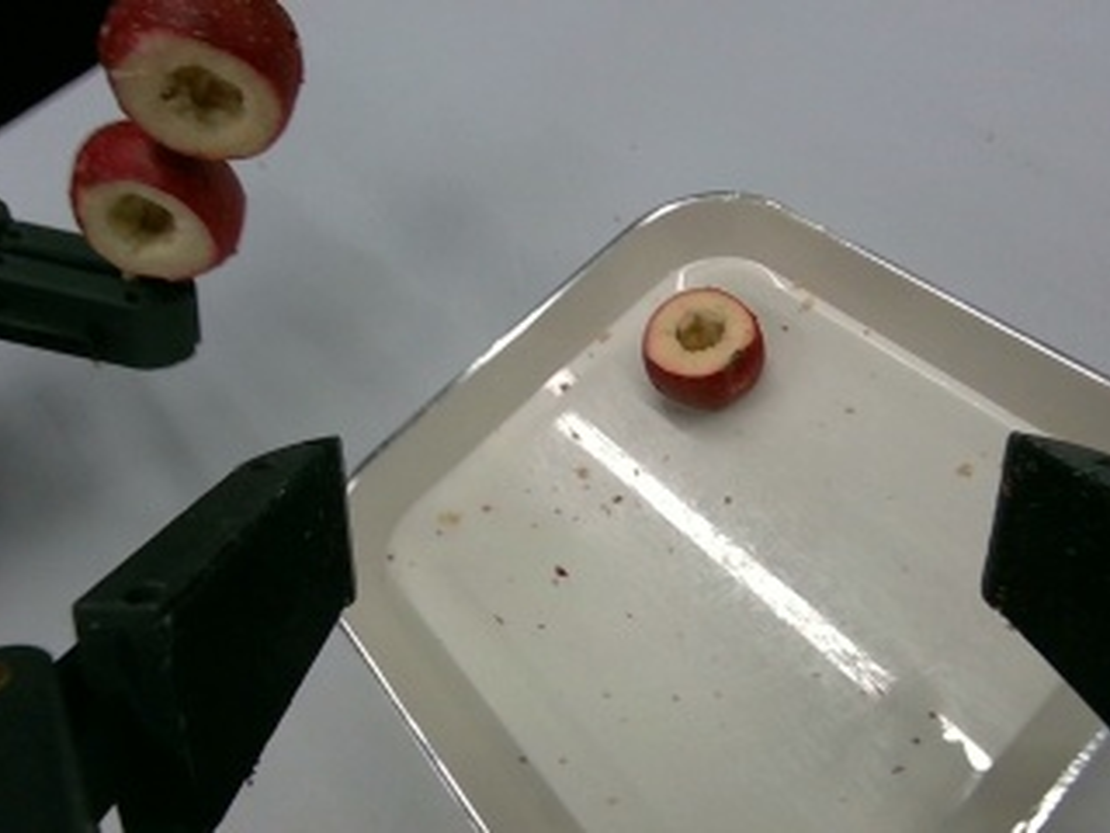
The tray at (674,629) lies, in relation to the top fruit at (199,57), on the right side of it in the image.
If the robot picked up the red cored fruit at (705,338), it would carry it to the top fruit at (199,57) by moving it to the left in the frame.
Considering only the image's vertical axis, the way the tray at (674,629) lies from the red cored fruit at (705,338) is down.
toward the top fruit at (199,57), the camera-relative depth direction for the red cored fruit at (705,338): closer
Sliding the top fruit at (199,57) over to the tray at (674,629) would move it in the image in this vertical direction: down.
